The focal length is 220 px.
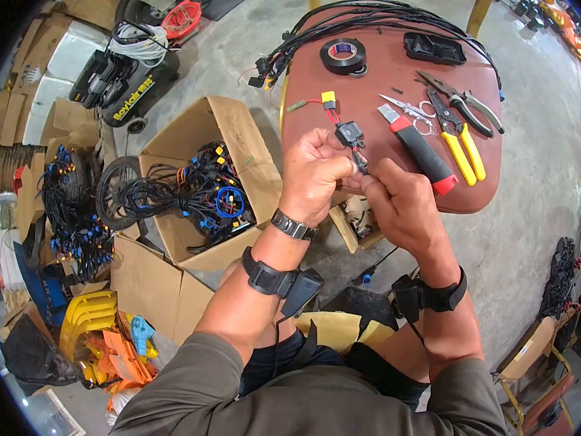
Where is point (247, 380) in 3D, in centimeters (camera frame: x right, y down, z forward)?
(-9.4, 32.7, 35.9)

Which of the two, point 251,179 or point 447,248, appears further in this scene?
point 251,179

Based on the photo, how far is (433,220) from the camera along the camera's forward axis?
21.1 cm

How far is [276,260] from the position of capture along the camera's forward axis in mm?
266

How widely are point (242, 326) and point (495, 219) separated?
0.936 m

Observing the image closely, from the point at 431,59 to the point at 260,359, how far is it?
622 millimetres

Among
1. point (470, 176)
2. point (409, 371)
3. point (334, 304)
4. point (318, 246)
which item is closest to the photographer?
point (470, 176)

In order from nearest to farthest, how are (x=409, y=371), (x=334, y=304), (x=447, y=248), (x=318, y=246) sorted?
(x=447, y=248) < (x=409, y=371) < (x=318, y=246) < (x=334, y=304)

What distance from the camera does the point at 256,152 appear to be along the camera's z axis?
585 mm

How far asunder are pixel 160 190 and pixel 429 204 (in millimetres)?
684

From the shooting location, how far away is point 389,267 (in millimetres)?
743

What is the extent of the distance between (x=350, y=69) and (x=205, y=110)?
0.476 metres

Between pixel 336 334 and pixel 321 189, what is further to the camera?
pixel 336 334

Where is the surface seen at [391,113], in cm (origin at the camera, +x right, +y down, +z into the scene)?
(13.9, -14.9, 26.6)

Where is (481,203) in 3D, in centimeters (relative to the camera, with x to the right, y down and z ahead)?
(30.2, -2.5, 25.8)

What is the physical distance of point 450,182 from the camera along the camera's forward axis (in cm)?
25.1

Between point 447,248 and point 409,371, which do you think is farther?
point 409,371

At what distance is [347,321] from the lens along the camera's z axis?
1.717ft

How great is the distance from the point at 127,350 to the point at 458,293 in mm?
1624

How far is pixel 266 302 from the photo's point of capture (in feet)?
0.913

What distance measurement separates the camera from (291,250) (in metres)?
0.269

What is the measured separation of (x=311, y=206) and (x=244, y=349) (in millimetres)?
225

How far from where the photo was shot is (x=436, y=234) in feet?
0.706
